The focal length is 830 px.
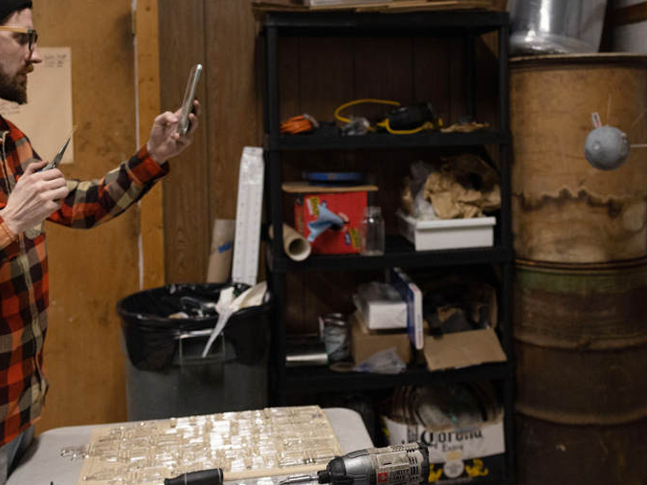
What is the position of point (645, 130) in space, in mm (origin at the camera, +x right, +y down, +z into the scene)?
(1177, -409, 2943)

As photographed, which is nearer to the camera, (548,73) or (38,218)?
(38,218)

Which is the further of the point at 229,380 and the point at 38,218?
the point at 229,380

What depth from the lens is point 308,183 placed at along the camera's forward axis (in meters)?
3.10

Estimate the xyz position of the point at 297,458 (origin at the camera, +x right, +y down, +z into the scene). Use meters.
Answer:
(-0.05, 0.42, 1.63)

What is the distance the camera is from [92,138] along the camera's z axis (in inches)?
126

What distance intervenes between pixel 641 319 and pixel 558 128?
769mm

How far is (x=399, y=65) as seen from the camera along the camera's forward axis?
3.30 meters

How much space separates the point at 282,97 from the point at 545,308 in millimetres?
1287

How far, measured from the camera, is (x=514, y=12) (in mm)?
2997

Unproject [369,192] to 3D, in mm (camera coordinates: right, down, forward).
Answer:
(173, -185, 3062)

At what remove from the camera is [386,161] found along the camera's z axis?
3.32 metres

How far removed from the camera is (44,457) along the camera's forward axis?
1.75m

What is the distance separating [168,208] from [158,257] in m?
0.20

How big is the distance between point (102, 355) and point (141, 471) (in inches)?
68.4

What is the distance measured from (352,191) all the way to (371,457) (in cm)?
176

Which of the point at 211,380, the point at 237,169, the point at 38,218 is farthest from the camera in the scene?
the point at 237,169

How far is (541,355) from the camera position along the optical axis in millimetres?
2984

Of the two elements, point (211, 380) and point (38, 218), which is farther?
point (211, 380)

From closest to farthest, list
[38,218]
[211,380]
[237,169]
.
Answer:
[38,218]
[211,380]
[237,169]

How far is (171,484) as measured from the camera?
1.54m

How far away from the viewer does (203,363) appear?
2705 mm

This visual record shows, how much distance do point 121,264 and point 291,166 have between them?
0.76 m
